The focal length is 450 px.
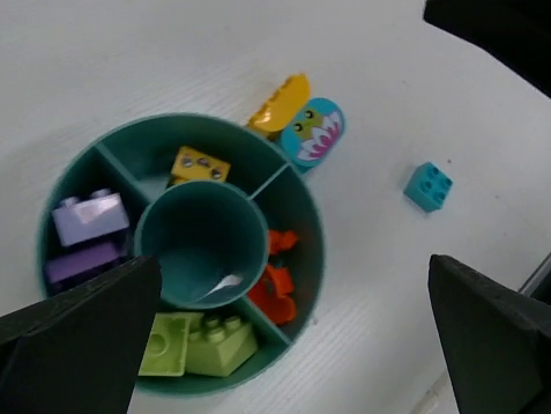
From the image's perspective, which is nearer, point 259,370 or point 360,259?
point 259,370

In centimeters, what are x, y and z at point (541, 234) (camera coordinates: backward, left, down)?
(-45.4, -28.0, 2.8)

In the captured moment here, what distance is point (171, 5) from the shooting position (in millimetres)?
364

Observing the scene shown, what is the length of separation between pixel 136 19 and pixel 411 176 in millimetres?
264

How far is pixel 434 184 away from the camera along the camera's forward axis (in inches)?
15.49

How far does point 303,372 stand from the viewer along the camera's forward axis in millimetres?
340

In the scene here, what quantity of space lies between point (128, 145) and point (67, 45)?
4.96 inches

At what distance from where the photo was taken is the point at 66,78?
32.6cm

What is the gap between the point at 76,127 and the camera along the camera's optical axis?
1.055ft

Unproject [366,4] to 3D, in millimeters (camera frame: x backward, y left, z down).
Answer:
(-433, -88, -196)

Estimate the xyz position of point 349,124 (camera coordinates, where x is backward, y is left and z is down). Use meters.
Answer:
(-0.398, -0.066, -0.073)

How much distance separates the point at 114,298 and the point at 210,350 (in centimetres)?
14.4

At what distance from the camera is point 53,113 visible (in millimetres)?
319

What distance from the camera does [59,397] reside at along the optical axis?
9.5 centimetres

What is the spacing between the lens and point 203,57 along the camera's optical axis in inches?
14.35

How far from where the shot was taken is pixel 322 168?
380 millimetres

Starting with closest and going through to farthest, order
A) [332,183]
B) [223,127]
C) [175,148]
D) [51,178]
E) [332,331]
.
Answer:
[223,127] < [175,148] < [51,178] < [332,331] < [332,183]

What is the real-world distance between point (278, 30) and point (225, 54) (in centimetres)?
5.6

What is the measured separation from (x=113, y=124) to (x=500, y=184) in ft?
1.20

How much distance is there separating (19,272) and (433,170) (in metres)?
0.33

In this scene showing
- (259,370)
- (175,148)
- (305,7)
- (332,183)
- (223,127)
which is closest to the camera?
(259,370)

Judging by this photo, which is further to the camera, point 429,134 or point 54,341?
point 429,134
